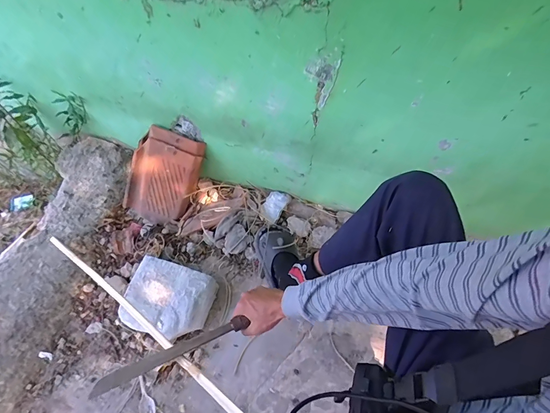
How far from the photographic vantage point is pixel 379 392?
40.7 cm

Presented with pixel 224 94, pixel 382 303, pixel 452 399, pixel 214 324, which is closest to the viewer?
pixel 452 399

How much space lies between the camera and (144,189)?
110.5 cm

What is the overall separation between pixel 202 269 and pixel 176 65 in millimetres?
609

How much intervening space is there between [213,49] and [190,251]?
2.048 ft

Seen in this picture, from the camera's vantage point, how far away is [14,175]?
5.621 feet

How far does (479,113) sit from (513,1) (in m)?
0.238

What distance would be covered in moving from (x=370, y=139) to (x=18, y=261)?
1.127 m

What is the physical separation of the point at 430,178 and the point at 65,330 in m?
1.081

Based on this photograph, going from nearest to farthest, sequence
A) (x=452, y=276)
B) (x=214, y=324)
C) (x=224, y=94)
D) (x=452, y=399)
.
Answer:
(x=452, y=399) → (x=452, y=276) → (x=224, y=94) → (x=214, y=324)

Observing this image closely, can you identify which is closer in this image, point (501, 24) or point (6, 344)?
point (501, 24)

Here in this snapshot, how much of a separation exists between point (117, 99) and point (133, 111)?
0.056 meters

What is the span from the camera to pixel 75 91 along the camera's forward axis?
104.0 centimetres

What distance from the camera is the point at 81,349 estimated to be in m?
0.942

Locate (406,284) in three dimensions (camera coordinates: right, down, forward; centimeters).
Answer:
(18.8, 11.3, 46.5)

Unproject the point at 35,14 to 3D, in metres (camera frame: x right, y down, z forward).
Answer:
(-0.619, -0.494, 0.834)

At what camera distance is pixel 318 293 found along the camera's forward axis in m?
0.584

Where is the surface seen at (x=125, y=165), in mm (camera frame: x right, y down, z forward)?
(-550, -151, 1190)

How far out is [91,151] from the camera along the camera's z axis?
116.9cm

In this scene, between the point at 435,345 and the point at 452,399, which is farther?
the point at 435,345

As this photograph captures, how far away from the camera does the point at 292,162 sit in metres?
0.997

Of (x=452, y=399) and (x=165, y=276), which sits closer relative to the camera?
(x=452, y=399)

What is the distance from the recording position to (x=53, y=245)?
104.2 cm
